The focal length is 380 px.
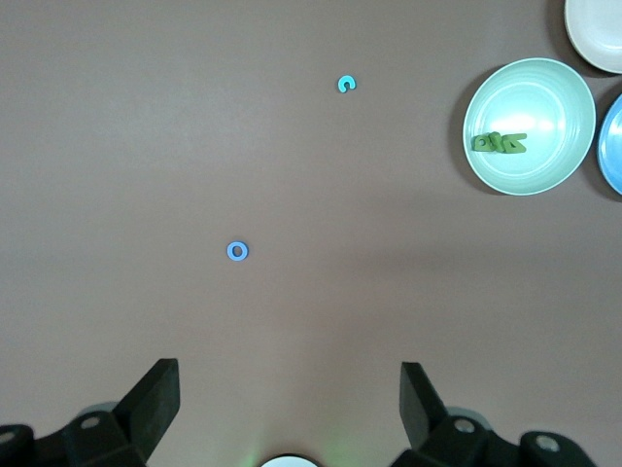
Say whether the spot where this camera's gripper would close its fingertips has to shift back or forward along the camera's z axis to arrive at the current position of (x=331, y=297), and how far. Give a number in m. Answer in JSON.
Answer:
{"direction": "forward", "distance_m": 0.478}

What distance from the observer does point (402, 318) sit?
651mm

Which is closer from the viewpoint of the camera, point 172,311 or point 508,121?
point 508,121

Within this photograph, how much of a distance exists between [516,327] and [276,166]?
19.58 inches

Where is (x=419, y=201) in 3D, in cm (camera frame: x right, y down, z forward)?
(17.0, -5.8, 60.8)

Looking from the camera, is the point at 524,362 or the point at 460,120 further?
the point at 524,362

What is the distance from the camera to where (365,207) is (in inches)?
24.01

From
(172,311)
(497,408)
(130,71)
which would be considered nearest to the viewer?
(130,71)

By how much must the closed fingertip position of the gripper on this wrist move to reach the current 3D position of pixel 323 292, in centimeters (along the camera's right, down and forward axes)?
(2.6, 3.0, 47.6)

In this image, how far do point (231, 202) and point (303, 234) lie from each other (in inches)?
5.00

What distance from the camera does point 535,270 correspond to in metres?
0.634

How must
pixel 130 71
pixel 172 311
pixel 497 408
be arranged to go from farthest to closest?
pixel 497 408
pixel 172 311
pixel 130 71

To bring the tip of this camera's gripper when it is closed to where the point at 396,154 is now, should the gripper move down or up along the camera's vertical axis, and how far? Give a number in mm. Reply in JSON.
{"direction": "up", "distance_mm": 193}

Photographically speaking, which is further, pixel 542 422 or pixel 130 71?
pixel 542 422

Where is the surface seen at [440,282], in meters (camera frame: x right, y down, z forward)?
(0.215, 0.076, 0.637)

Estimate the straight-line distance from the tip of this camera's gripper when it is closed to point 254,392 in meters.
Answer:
0.570

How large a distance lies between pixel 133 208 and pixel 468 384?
2.156 ft

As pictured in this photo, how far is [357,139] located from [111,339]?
1.779 feet

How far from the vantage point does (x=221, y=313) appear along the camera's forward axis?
648mm

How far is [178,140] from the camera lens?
58.5 cm

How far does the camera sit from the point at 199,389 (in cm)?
68.0

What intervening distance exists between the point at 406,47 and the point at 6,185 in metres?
0.664

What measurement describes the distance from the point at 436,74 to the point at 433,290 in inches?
13.58

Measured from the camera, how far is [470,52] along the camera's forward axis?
560mm

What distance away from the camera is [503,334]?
2.159 feet

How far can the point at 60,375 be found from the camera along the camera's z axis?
2.204 feet

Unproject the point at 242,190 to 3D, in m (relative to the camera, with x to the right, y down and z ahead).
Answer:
(-0.114, -0.076, 0.603)
